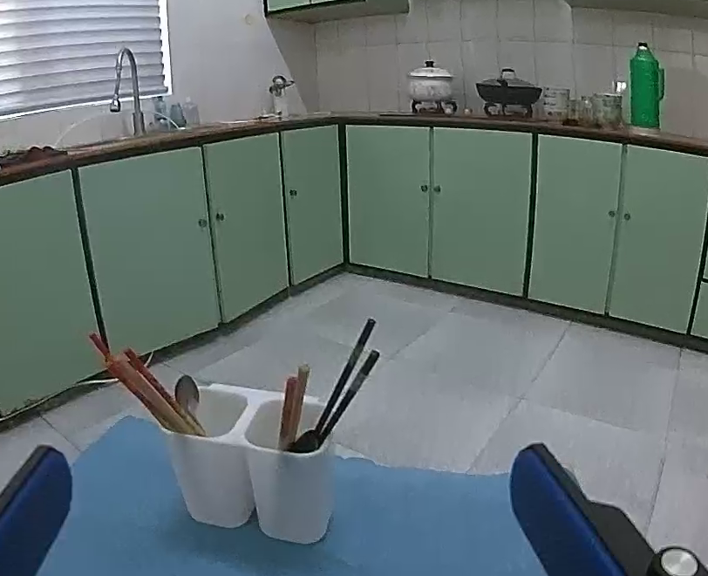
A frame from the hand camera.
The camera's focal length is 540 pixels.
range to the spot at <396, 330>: 208.8 cm
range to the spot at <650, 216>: 179.3 cm
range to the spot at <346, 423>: 150.1 cm
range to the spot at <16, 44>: 162.0 cm
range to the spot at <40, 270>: 139.9 cm
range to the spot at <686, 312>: 180.1 cm
